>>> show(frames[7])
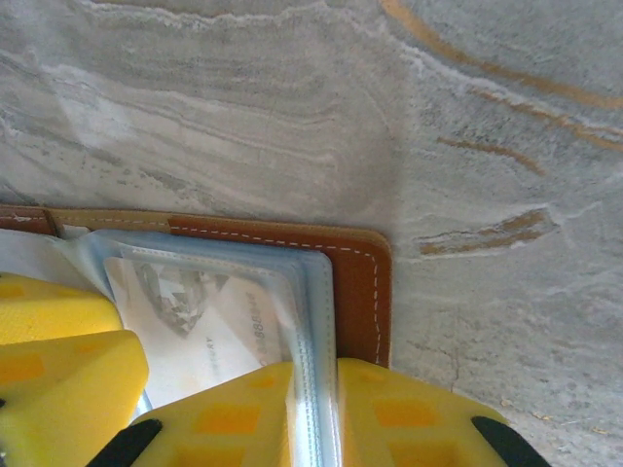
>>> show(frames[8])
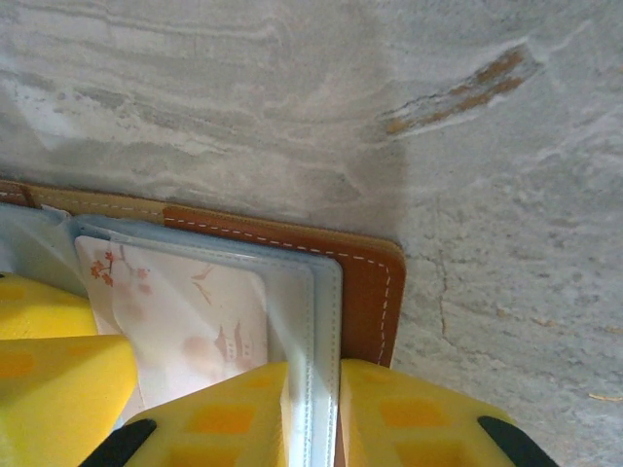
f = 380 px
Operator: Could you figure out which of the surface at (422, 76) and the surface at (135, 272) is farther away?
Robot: The surface at (135, 272)
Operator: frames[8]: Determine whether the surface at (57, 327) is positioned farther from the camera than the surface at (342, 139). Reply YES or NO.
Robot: YES
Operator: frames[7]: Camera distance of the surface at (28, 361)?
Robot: 0.080 m
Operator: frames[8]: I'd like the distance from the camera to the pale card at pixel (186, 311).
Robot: 0.094 m
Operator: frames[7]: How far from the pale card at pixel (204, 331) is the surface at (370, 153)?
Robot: 0.063 m
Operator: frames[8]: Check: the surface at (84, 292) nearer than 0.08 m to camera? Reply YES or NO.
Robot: NO
